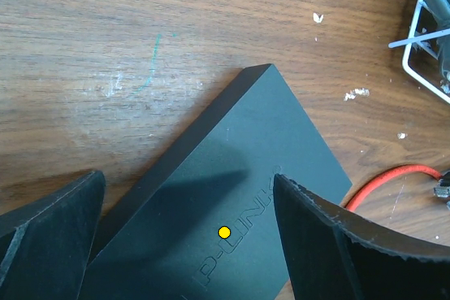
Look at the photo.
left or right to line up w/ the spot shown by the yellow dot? right
